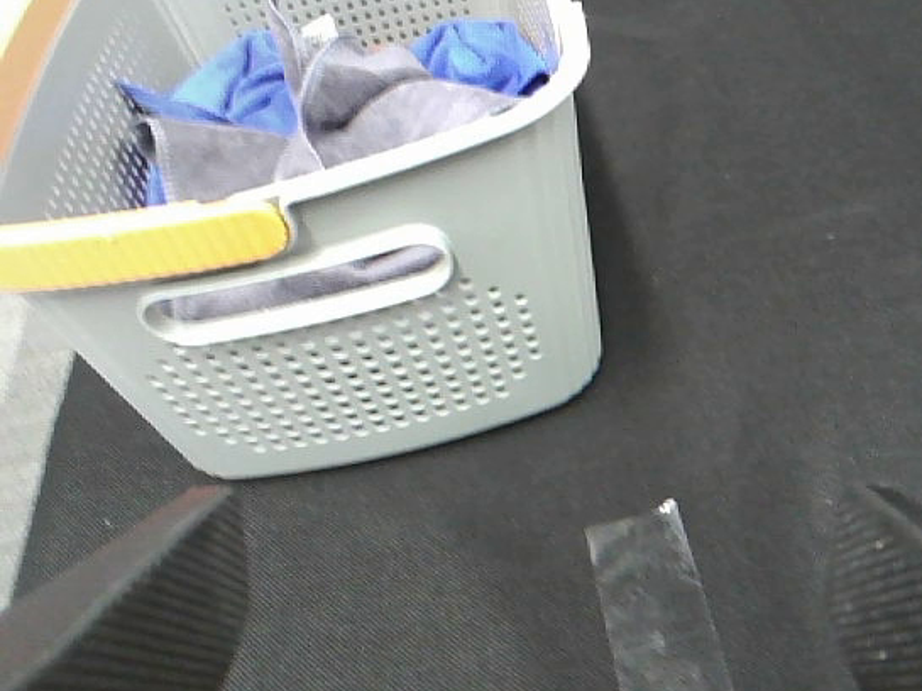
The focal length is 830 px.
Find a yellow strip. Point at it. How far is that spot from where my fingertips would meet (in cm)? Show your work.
Where the fingertips would meet: pixel (537, 545), depth ≈ 12.1 cm
Yellow strip: pixel (144, 246), depth ≈ 28.9 cm
Ahead = object depth - fingertip depth = 28.9 - 12.1 = 16.8 cm
Right of the fingertips ≈ -13.5 cm
Down from the fingertips ≈ -5.9 cm
Total distance = sqrt(ahead^2 + right^2 + down^2) = sqrt(16.8^2 + (-13.5)^2 + (-5.9)^2) = 22.3 cm
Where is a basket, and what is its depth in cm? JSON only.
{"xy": [408, 378], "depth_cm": 38.1}
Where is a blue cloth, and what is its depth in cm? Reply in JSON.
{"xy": [482, 49], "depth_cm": 50.8}
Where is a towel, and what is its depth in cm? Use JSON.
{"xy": [364, 93], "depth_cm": 45.8}
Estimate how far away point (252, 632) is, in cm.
38.6
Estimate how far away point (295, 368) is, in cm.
36.0
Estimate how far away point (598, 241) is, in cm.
51.5
